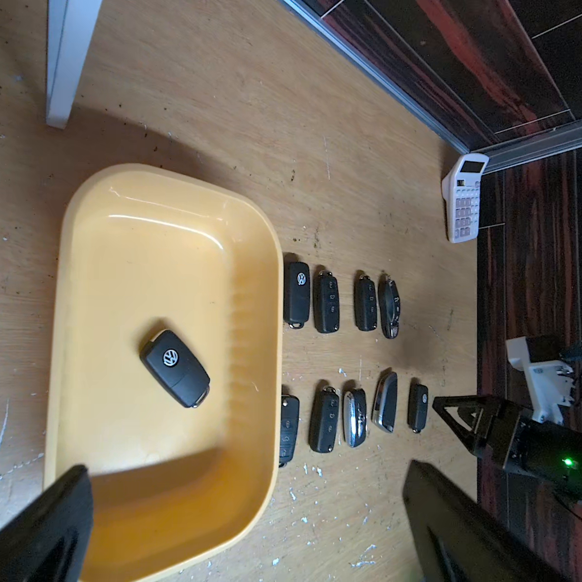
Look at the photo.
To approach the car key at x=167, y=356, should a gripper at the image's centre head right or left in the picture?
Left
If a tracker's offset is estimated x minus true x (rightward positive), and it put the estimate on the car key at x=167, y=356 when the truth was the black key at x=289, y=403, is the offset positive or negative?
Negative
